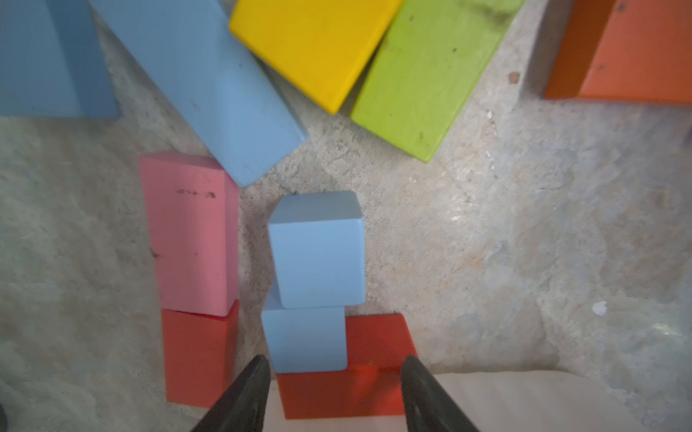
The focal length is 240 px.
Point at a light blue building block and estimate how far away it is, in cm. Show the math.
Pixel: (304, 333)
Opposite edges: (263, 328), (345, 323)
Apparent span = sqrt((345 - 263)^2 + (328 - 323)^2) = 82 px
Actual span ≈ 2.8 cm
Depth = focal length * actual span / apparent span = 240 * 2.8 / 82 = 8.2 cm
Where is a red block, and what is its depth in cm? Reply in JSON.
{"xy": [356, 392], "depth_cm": 10.0}
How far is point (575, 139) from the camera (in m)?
0.088
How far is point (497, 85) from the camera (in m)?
0.081
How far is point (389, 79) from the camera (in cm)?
7.0
